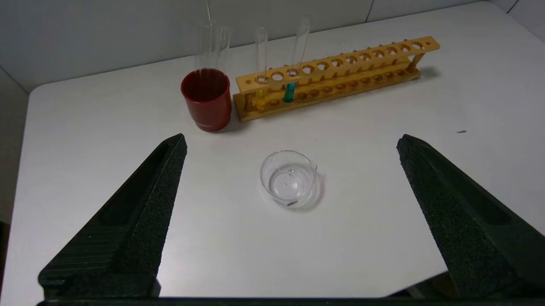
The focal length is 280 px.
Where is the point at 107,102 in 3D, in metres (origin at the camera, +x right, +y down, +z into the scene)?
(-0.319, -0.095, 0.536)

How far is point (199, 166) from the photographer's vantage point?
1.560ft

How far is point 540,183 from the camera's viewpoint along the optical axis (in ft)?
1.559

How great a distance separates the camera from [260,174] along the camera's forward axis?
0.458 m

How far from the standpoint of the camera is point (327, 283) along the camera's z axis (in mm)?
388

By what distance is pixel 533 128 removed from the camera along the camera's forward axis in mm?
538

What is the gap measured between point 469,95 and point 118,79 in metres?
0.739

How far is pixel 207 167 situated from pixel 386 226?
308 mm

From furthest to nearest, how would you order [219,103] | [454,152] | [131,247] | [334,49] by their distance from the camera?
[334,49] > [454,152] > [219,103] > [131,247]

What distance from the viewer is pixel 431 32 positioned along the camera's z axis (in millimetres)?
678

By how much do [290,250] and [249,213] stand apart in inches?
3.35

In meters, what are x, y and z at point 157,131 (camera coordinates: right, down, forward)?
(-0.207, -0.035, 0.507)

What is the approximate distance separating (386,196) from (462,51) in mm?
451

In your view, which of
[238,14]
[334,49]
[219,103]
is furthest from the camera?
[334,49]

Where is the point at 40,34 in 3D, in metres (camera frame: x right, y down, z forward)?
(-0.416, -0.211, 0.494)

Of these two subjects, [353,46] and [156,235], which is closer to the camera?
[156,235]

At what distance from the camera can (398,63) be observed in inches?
22.60

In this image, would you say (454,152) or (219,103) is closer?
(219,103)

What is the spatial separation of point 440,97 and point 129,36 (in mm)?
651

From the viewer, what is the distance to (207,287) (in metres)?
0.382

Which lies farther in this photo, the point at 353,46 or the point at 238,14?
the point at 353,46

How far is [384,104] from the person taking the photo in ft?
1.833

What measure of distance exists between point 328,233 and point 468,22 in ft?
2.253
